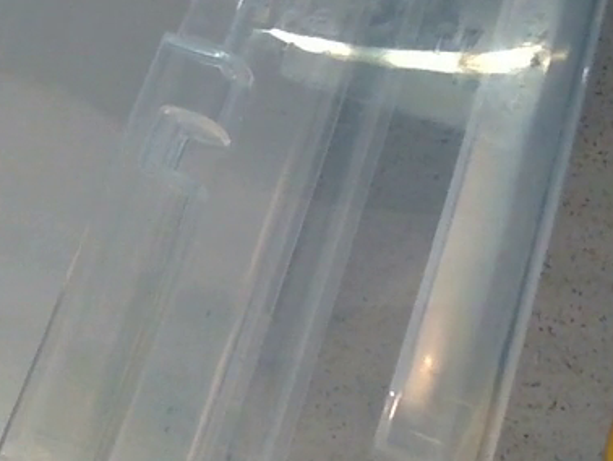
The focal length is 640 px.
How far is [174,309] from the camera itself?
29.2 cm

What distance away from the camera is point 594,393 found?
1.025 feet

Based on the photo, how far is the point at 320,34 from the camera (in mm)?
323

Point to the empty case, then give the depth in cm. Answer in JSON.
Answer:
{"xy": [247, 133], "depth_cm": 30.9}

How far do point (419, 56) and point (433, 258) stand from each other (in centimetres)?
10.5

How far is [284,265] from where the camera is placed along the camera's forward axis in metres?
0.30

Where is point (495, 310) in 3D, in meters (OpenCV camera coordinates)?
(0.091, 0.039, 0.313)

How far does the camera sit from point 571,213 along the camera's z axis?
326 millimetres

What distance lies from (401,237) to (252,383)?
9.9 centimetres

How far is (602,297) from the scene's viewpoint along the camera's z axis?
321 millimetres

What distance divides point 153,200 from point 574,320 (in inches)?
8.37

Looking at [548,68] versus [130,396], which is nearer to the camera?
[130,396]

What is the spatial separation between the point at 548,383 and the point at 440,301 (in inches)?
2.56

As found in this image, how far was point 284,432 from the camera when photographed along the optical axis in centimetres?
29.1

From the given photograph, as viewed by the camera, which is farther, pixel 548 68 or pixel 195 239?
pixel 548 68

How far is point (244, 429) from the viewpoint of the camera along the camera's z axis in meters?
0.29

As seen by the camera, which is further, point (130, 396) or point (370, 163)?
point (370, 163)

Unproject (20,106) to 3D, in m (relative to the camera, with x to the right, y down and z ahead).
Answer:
(-0.138, -0.060, 0.297)
